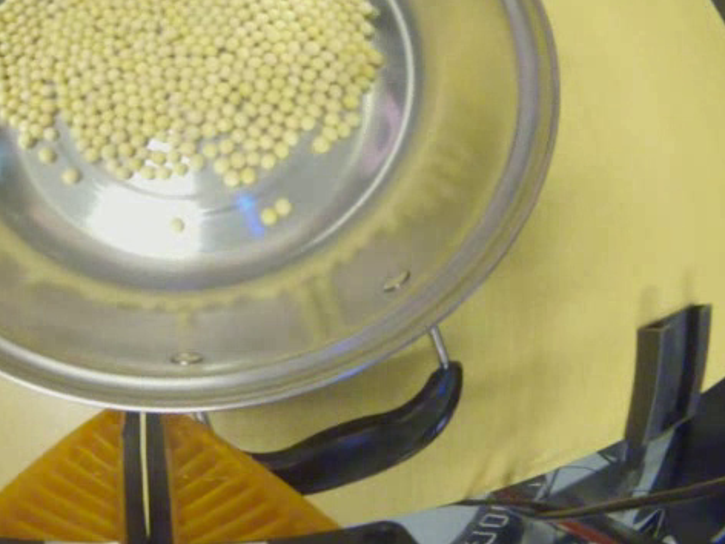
**pot visible?**
Yes.

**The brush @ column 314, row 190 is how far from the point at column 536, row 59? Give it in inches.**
I don't see the brush anywhere in the frame.

**Along the viewing direction, how far away is the point at column 60, row 45? Give it in inches.**
The z-distance from the camera to the point at column 60, row 45 is 6.3 inches.

